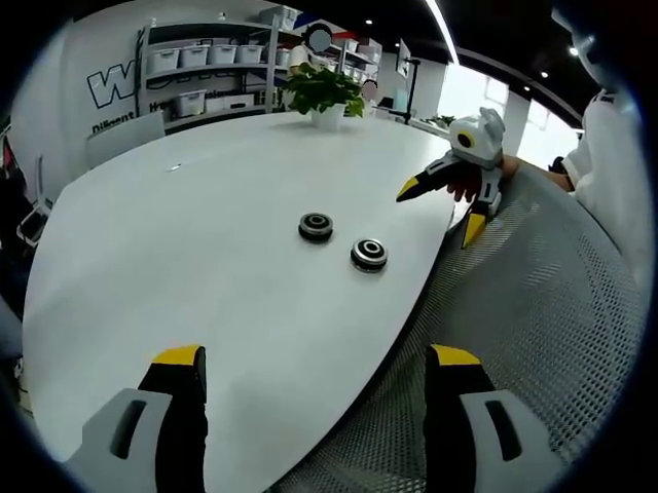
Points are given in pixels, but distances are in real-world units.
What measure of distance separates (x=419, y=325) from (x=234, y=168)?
1.490 ft

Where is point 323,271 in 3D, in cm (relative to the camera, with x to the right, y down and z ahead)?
(-0.1, 2.3, 23.7)

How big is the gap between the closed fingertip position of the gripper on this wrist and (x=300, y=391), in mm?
61

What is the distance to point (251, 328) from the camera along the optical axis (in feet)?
0.581

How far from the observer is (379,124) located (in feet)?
3.990

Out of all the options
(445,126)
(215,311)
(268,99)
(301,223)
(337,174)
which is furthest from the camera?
(445,126)

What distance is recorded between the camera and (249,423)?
115 mm

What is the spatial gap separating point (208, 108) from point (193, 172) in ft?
7.067

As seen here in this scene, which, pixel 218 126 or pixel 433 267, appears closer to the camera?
pixel 433 267

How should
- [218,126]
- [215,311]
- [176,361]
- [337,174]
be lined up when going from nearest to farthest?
1. [176,361]
2. [215,311]
3. [337,174]
4. [218,126]

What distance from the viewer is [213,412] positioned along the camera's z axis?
0.115 m

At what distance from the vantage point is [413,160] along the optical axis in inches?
25.12

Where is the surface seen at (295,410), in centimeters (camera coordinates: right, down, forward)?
(-2.2, 11.9, 12.9)

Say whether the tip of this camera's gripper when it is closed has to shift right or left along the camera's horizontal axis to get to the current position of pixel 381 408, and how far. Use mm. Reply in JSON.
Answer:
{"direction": "right", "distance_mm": 43}

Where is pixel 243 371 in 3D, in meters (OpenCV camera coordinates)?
(-0.065, 0.097, 0.147)

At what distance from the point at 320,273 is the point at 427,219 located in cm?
23.4

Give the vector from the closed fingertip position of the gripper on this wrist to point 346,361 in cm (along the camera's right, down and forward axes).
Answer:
(1.5, 3.4, 4.9)

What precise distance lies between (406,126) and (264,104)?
5.574 feet

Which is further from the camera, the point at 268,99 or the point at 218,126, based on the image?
the point at 268,99

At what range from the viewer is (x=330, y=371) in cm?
15.7

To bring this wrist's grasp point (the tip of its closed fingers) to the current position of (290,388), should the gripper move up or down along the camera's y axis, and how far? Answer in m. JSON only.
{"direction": "down", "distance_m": 0.048}

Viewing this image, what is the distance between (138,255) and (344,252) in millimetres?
282

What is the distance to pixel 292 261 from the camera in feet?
0.799

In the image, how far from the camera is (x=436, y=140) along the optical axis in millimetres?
1196

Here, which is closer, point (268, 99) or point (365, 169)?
point (365, 169)

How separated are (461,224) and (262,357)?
362 mm

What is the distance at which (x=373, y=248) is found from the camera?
0.249m
